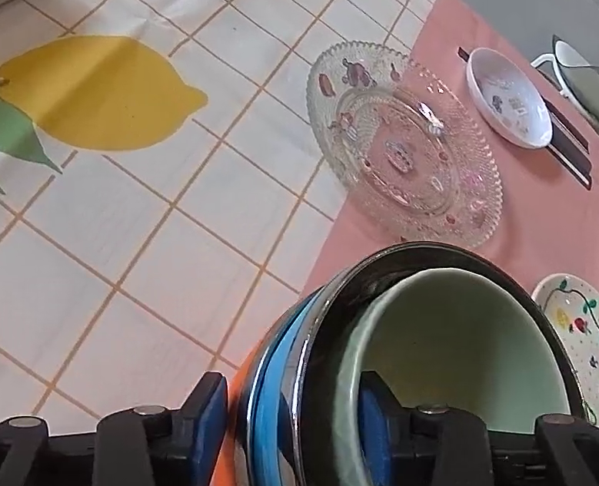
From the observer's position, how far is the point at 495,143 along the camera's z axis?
40.5 cm

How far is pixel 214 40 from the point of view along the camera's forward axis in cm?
29.8

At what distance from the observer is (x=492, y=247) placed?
0.345 m

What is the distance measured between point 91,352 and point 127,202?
6.6 cm

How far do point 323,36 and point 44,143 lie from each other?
20.1 cm

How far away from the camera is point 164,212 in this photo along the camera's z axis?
9.34 inches

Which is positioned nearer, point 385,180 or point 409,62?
point 385,180

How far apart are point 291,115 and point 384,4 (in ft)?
0.567

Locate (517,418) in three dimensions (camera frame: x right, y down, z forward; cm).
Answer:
(7.5, 6.1, 18.2)

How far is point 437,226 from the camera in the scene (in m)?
0.321

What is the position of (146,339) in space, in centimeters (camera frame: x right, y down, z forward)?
(-5.8, 3.6, 20.9)

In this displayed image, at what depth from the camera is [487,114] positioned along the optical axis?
1.323 feet

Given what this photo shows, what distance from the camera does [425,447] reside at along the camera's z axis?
0.098 meters

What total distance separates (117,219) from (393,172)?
16.4 cm

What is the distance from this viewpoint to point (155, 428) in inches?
3.82

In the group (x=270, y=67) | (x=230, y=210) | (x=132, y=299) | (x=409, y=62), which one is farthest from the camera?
(x=409, y=62)

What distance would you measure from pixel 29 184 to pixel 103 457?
0.159m

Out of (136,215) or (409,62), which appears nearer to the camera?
(136,215)

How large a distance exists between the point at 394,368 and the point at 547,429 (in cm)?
9.6

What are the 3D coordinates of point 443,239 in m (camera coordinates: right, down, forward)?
(0.081, -0.002, 0.317)

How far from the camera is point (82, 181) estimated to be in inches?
8.77

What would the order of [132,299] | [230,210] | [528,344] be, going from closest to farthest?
1. [528,344]
2. [132,299]
3. [230,210]

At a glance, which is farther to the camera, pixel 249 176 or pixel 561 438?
pixel 249 176
